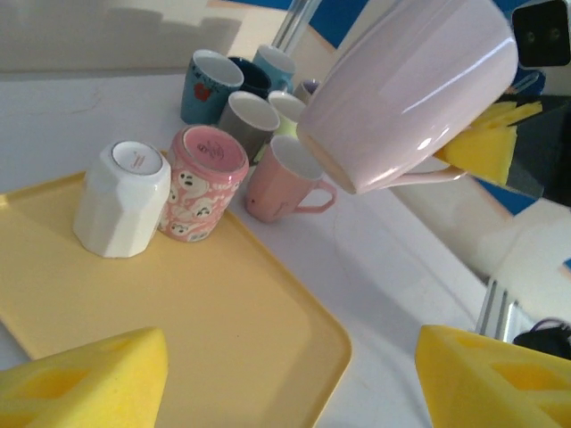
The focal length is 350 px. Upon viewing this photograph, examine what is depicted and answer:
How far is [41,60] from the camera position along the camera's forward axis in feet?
1.633

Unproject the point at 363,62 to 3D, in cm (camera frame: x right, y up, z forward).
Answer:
(3.5, 6.8, 15.7)

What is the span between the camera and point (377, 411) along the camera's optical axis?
41.5 centimetres

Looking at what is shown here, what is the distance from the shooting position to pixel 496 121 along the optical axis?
21.9 cm

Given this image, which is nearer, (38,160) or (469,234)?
(38,160)

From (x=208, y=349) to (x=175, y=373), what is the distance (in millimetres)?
41

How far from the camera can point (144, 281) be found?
14.59 inches

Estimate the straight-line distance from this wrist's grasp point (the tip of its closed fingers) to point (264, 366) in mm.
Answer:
314

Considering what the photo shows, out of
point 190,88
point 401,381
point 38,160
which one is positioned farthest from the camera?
point 190,88

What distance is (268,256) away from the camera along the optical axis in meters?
0.472

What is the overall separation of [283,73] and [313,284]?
38.9 centimetres

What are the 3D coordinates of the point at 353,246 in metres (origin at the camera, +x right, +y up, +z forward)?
(0.114, -0.055, 0.590)

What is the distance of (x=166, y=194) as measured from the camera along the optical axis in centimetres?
34.6

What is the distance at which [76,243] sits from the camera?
1.176ft

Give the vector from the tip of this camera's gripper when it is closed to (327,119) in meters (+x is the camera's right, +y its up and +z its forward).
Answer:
(0.018, 0.080, 0.074)

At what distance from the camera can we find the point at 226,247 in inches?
17.85

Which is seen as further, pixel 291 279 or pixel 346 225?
pixel 346 225

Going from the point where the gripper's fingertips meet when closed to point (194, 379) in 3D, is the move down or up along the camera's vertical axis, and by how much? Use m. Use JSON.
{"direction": "down", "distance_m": 0.124}

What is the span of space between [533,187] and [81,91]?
553mm

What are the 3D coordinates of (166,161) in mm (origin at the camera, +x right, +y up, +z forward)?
(-117, 50, 342)

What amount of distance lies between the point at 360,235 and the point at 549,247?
1.302ft

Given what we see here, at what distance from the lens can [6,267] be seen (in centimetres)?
31.4

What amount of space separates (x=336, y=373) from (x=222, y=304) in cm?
15.8

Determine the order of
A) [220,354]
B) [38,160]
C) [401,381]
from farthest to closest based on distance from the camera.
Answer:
[401,381] > [38,160] > [220,354]

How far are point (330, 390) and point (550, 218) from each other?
573 mm

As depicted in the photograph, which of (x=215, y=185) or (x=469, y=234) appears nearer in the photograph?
(x=215, y=185)

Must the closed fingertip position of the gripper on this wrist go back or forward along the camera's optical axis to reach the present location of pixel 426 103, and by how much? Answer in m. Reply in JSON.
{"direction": "forward", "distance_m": 0.063}
